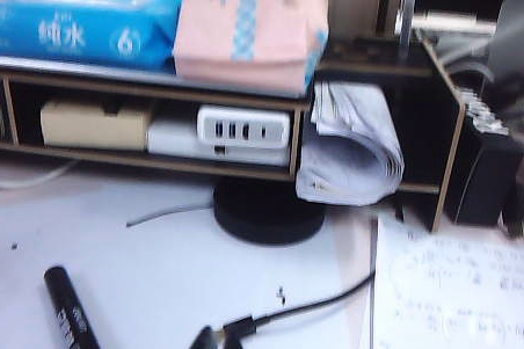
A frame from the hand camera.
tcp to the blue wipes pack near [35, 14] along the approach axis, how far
Counting only the direction the gripper points, the blue wipes pack near [35, 14] is ahead of the jaw tips by 344 millimeters.
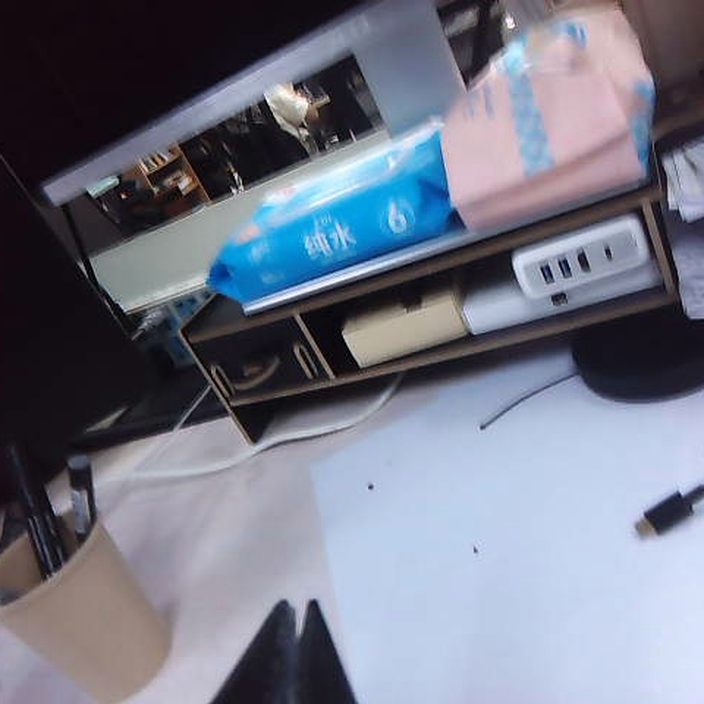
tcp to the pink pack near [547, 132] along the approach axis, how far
Counting only the direction the gripper points, the pink pack near [547, 132] is ahead of the jaw tips by 324 millimeters.
